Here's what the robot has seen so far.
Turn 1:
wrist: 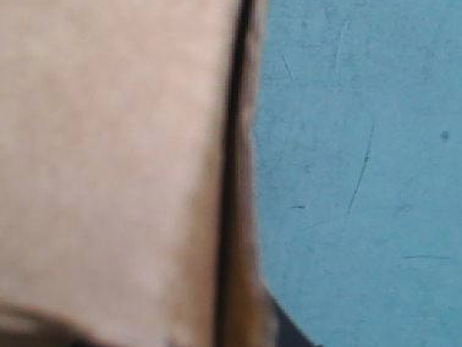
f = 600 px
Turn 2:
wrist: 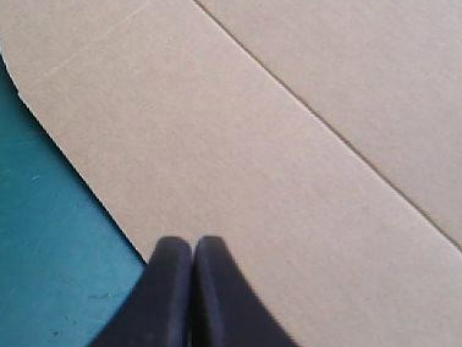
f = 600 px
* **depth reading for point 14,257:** 24.7 cm.
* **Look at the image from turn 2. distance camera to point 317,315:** 25.3 cm.
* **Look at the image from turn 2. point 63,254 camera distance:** 25.1 cm.
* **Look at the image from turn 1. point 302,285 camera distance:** 25.8 cm.
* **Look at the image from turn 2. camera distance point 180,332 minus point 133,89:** -21.4 cm.
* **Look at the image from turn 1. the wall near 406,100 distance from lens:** 28.2 cm.
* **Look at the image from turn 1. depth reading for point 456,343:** 26.1 cm.
